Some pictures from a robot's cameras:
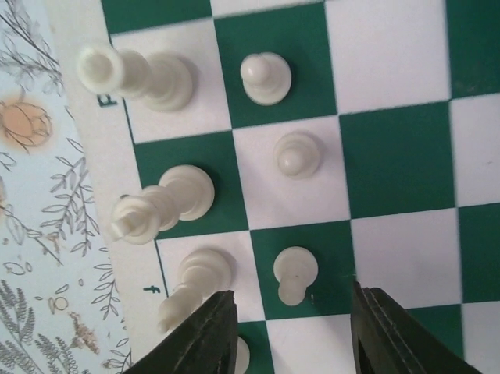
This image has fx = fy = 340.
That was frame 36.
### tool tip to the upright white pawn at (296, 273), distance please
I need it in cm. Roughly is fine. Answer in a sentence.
The gap from the gripper tips to the upright white pawn at (296, 273) is around 2 cm.

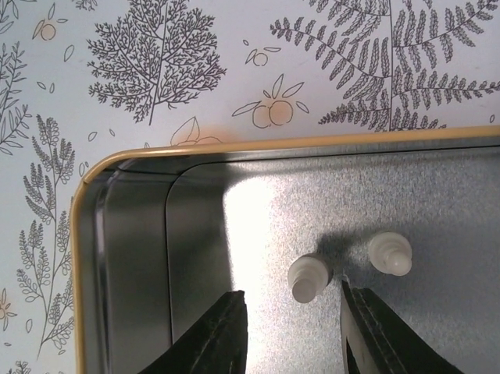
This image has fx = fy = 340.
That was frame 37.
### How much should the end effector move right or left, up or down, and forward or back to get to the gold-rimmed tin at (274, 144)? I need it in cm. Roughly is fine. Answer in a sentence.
Relative to the gripper's fingertips, the gold-rimmed tin at (274, 144) is positioned 1 cm to the left, 4 cm up and 1 cm forward.

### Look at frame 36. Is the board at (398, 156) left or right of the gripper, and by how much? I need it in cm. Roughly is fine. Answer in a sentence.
Compared with the fingertips, the board at (398, 156) sits off to the side by 3 cm to the right.

